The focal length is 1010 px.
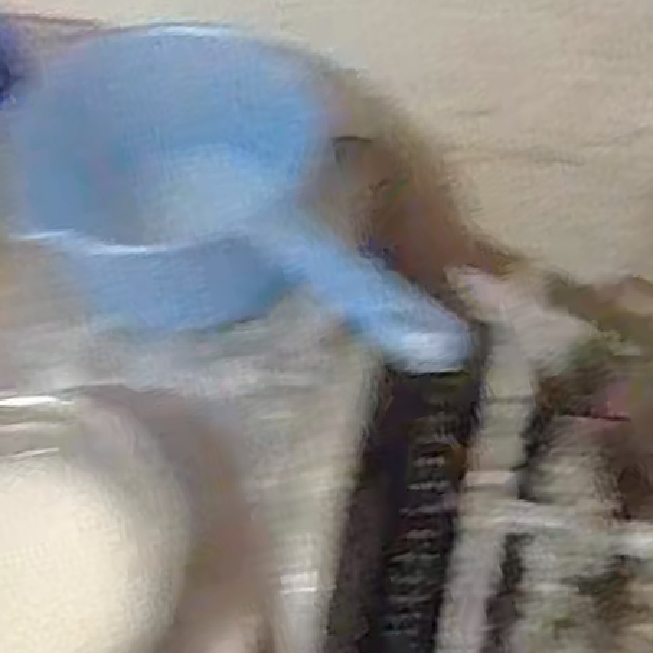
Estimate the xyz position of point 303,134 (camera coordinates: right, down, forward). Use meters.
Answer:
(-0.015, -0.123, 0.660)

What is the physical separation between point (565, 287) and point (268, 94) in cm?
30.4

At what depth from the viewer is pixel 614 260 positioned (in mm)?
782

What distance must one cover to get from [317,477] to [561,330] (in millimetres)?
345

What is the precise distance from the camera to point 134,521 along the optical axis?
51.2cm

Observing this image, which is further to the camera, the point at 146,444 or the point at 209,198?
the point at 209,198

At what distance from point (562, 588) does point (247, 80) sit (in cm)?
37.9

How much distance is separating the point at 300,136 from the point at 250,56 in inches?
2.54

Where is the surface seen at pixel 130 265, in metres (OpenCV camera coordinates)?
(-0.130, -0.040, 0.667)

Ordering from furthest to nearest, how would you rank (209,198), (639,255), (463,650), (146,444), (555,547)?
(639,255), (209,198), (555,547), (146,444), (463,650)

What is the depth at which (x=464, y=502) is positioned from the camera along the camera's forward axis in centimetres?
47.6

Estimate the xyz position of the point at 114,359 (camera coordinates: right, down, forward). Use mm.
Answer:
(-130, 20, 613)

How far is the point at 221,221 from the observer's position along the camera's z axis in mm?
666

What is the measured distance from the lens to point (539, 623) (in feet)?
1.996

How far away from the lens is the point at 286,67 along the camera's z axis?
2.170 feet

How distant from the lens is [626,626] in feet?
1.948

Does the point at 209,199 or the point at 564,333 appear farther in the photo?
the point at 564,333

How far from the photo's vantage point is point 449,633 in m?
0.474

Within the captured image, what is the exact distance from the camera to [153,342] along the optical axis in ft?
2.055

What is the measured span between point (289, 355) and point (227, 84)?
0.632 feet

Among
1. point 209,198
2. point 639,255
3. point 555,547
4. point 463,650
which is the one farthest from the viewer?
point 639,255

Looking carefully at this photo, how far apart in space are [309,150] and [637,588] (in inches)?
13.24

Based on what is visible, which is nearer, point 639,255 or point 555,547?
point 555,547
